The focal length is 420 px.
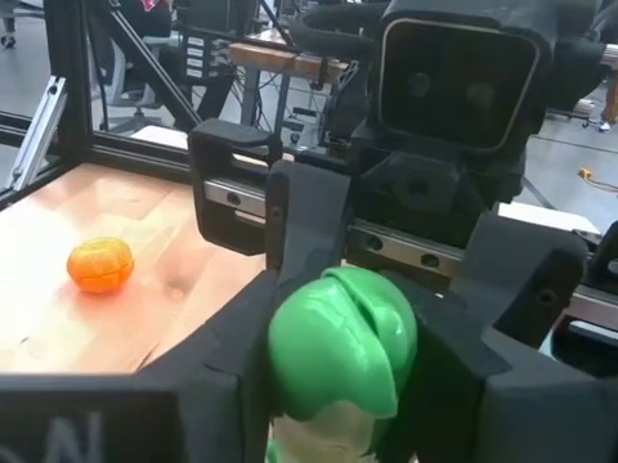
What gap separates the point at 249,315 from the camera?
80 millimetres

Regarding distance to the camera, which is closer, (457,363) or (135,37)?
(457,363)

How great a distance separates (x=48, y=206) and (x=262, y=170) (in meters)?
0.39

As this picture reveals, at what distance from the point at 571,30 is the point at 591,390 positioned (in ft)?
0.41

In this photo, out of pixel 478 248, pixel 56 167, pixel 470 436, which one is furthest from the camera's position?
pixel 56 167

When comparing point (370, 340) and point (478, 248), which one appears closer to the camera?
point (370, 340)

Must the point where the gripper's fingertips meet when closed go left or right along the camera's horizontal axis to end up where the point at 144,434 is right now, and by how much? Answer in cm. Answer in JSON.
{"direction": "left", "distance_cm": 1.9}

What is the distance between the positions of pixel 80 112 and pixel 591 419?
0.60m

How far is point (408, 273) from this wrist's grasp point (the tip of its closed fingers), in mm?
55

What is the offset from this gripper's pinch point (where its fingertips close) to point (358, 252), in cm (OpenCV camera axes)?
(1.4, -1.0, 4.7)

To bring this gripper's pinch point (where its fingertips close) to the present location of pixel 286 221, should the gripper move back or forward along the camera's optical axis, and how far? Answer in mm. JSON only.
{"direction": "forward", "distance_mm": 37}

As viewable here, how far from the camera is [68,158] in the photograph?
0.54 metres

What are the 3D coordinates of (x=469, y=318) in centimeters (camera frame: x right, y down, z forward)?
(3.0, 1.6, 7.9)

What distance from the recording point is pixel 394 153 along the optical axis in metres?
0.15

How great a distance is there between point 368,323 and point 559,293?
0.07 metres

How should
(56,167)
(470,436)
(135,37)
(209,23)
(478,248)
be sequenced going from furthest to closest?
(209,23), (56,167), (135,37), (478,248), (470,436)

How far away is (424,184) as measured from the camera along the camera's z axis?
0.15 m

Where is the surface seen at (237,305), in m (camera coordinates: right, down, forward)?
(-0.015, 0.015, 0.084)

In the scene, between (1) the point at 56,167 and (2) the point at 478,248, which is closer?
(2) the point at 478,248

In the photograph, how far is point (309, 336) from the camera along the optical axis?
0.241ft

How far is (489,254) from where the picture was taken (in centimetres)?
12.0

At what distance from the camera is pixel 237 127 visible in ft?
0.55

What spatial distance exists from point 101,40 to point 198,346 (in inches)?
21.95

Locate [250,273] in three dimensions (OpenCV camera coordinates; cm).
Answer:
(-5.8, 4.1, 41.1)

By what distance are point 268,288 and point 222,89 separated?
2029 mm

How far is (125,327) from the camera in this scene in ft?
1.05

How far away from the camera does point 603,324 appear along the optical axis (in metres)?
0.14
